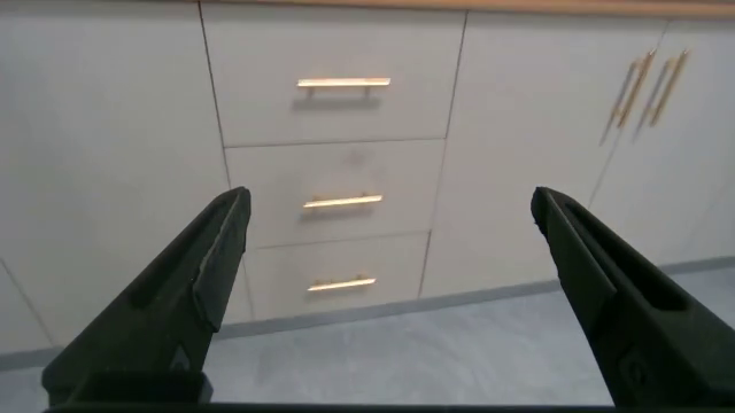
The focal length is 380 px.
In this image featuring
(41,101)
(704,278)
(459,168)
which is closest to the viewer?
(41,101)

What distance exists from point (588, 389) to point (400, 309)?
477mm

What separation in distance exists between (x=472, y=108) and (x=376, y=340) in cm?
60.6

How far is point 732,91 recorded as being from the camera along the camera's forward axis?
2.715ft

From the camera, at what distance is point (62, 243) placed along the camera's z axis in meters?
0.669

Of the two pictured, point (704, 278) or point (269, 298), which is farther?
point (704, 278)

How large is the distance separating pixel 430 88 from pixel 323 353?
655 mm

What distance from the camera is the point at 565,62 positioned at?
688 millimetres

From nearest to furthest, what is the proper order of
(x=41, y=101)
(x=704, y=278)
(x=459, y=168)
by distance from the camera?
(x=41, y=101)
(x=459, y=168)
(x=704, y=278)

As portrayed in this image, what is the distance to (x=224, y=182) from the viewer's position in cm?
67.1

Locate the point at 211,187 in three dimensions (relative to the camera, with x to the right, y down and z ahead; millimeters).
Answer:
(-271, -32, 669)

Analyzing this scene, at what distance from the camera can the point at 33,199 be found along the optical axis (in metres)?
0.612

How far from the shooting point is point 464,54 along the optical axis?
63.8 cm

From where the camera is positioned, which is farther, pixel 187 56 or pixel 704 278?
pixel 704 278

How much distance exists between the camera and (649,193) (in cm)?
96.2

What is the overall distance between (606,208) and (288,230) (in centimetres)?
80.0

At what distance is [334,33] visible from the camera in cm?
56.9

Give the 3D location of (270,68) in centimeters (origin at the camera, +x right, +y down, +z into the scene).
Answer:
(-14.4, -21.0, 57.6)

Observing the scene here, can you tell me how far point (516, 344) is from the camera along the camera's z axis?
96.6 centimetres

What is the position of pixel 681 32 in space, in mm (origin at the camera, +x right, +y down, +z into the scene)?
(598, -326, 705)

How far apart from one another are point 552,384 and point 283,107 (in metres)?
0.858

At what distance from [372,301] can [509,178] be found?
0.442m

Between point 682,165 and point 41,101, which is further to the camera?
point 682,165
